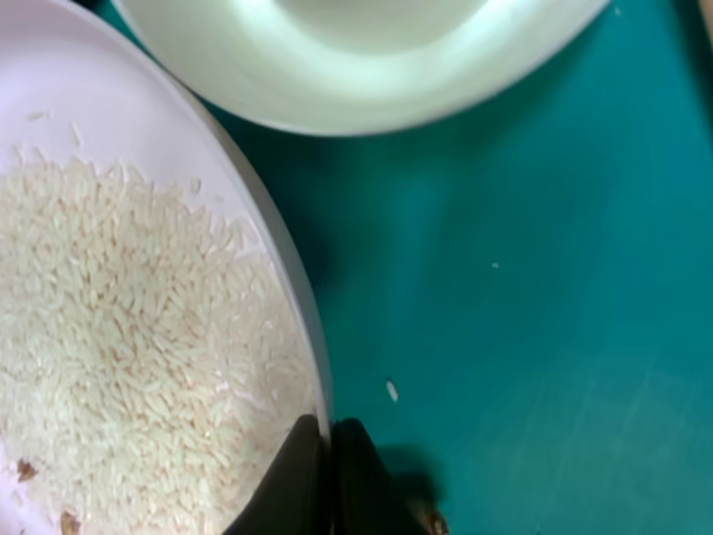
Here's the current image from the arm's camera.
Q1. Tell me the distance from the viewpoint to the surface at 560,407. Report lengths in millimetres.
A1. 148 mm

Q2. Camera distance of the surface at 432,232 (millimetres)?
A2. 145 mm

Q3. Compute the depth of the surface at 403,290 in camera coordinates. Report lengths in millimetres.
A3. 151 mm

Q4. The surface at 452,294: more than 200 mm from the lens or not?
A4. No

